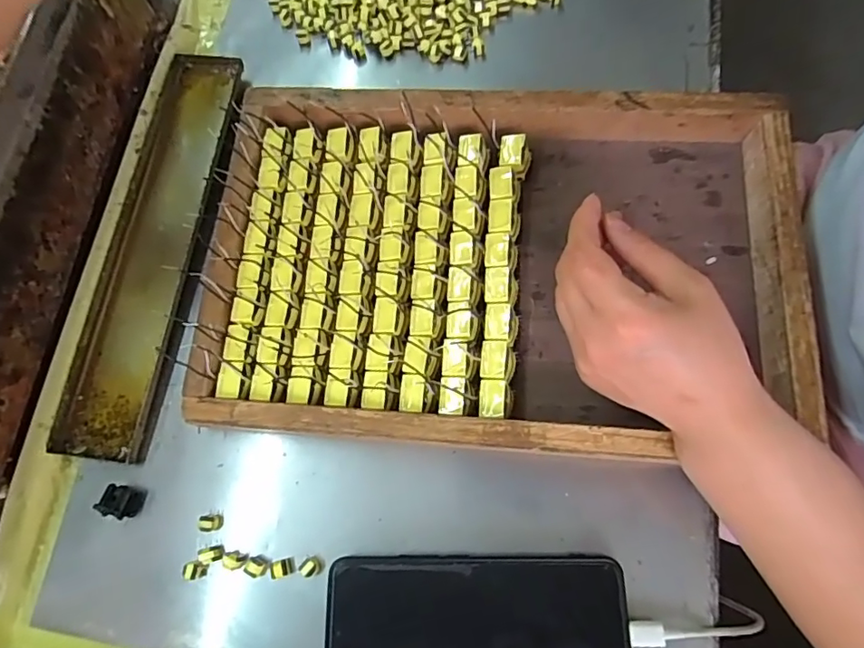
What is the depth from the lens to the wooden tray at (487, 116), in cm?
33.8
